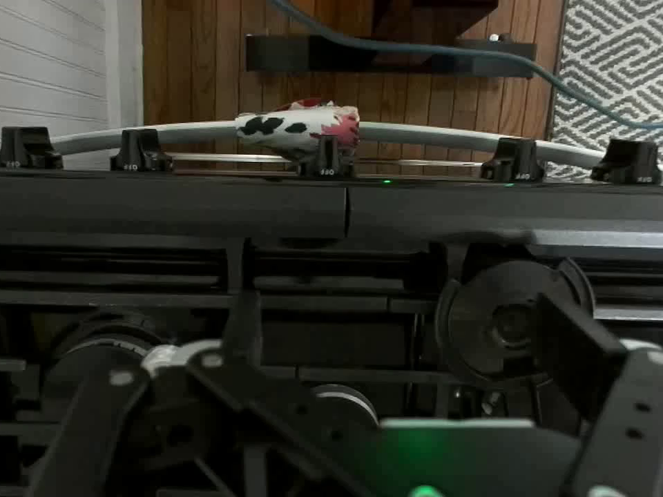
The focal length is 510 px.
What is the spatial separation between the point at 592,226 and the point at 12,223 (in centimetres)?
38.0

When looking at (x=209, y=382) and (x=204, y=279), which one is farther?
(x=204, y=279)

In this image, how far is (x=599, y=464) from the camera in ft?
0.254

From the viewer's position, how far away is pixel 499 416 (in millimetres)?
364

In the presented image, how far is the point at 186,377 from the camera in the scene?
0.110 meters

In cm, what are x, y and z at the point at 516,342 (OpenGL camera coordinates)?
(11.9, -6.1, -33.4)

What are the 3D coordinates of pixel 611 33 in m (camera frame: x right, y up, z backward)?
(0.595, 0.459, -1.121)

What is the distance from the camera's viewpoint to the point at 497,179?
0.370m

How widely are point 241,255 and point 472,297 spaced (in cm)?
15.3

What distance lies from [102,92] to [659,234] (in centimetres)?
70.1

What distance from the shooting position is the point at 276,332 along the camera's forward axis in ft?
1.162

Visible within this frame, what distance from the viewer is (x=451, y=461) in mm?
87

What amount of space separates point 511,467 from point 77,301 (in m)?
0.323

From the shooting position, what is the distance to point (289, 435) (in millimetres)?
84

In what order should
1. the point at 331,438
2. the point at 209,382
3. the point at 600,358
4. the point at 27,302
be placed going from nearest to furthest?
the point at 331,438
the point at 209,382
the point at 600,358
the point at 27,302

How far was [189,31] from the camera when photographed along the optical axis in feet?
3.615

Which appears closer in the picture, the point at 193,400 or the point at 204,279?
the point at 193,400

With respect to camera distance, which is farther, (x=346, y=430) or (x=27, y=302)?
(x=27, y=302)

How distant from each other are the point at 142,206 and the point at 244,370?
0.244 m

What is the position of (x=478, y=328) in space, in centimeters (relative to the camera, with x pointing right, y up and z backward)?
(9.4, -5.2, -33.3)

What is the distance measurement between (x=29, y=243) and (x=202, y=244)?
0.405ft

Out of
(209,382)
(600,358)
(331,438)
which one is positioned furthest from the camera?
(600,358)

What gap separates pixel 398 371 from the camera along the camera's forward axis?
353mm
